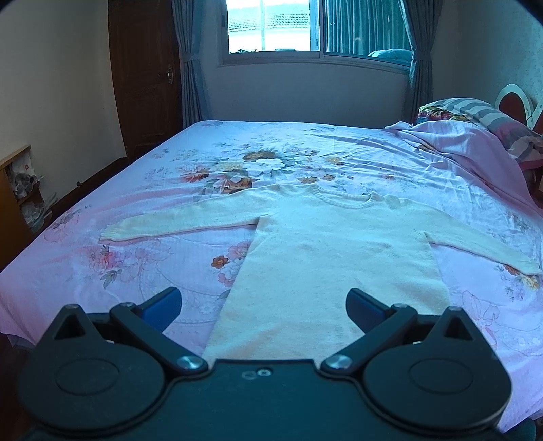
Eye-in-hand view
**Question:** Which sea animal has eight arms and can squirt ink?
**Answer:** An octopus has eight arms and can squirt ink.

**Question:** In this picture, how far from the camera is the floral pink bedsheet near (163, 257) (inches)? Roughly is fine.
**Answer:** 18

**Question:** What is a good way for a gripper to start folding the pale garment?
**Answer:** Grip a sleeve gently and fold it inward.

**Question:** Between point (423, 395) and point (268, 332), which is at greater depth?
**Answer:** point (268, 332)

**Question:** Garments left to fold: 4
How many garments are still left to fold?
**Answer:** 4 garments.

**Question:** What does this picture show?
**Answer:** A pale long-sleeved top is spread out flat on a bed in a room with a window, with two black gripper jaws in the foreground.

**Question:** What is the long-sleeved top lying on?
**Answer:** It is lying on the bed, on top of a flowered sheet.

